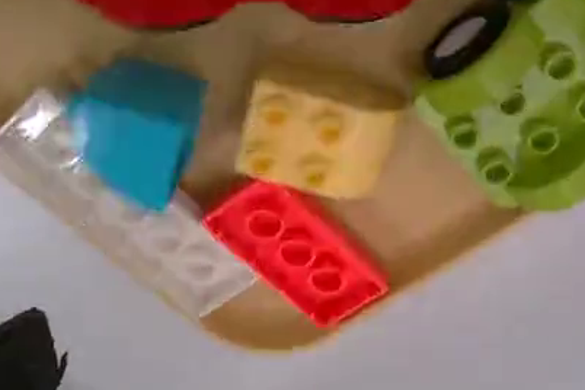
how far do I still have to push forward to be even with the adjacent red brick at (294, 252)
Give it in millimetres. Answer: 93 millimetres.
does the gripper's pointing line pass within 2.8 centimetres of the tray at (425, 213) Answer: Nope.
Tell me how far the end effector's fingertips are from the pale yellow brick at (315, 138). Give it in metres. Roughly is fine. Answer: 0.09 metres.
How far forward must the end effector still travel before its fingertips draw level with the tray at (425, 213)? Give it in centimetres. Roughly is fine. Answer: 11 centimetres.
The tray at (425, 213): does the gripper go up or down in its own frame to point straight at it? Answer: Down.
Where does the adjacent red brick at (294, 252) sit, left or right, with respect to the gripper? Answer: Left.
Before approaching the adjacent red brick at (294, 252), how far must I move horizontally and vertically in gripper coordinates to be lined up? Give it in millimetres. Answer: 12 millimetres to the left; 55 millimetres down.
